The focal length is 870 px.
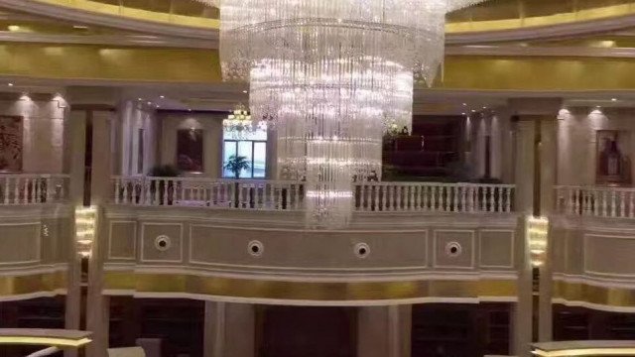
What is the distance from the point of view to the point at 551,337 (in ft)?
38.1

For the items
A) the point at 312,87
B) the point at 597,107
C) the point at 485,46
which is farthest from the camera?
the point at 597,107

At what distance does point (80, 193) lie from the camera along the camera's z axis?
11297 mm

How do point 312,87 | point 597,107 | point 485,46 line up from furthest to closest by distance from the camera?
1. point 597,107
2. point 485,46
3. point 312,87

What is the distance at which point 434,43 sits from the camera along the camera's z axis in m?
6.16

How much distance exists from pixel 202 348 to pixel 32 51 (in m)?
6.49

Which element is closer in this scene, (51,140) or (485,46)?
(485,46)

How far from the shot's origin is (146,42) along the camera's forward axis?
1058 centimetres

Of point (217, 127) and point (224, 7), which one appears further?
point (217, 127)

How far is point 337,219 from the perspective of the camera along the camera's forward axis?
291 inches

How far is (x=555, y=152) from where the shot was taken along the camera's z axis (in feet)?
37.7

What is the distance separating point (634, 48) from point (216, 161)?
8.19 m

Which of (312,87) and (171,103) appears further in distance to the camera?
(171,103)

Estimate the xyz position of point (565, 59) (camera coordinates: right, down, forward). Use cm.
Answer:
(311, -150, 1092)

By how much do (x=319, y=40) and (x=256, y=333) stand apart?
8.79m

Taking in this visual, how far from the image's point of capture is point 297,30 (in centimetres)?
562

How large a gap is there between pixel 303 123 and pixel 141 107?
8.90 meters

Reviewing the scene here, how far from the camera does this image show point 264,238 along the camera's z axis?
11117 mm

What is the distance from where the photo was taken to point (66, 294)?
1139cm

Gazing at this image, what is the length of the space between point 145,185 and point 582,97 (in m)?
5.78

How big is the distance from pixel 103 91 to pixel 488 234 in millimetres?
5387

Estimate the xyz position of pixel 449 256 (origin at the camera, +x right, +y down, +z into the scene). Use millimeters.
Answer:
(1752, 1030, 11508)

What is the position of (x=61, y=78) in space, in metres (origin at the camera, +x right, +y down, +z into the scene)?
(-3.18, -1.24, 10.78)
